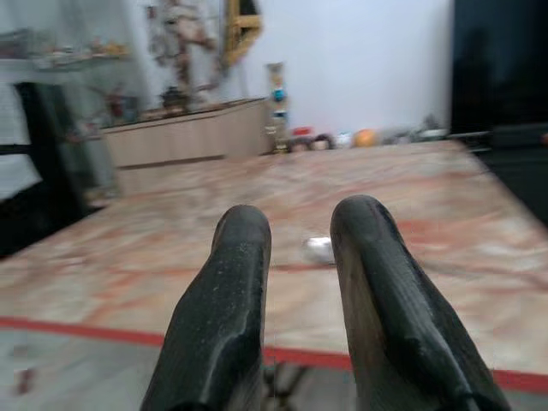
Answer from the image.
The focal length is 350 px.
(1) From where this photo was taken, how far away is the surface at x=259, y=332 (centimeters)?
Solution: approximately 6.0 cm
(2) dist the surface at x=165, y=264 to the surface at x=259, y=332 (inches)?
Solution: approximately 20.1 in
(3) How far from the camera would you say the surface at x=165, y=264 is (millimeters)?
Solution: approximately 535 mm
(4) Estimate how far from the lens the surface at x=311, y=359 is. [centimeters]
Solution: approximately 32.4 cm
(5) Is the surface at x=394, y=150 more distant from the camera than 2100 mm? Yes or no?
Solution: no
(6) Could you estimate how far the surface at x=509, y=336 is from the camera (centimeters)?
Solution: approximately 29.8 cm
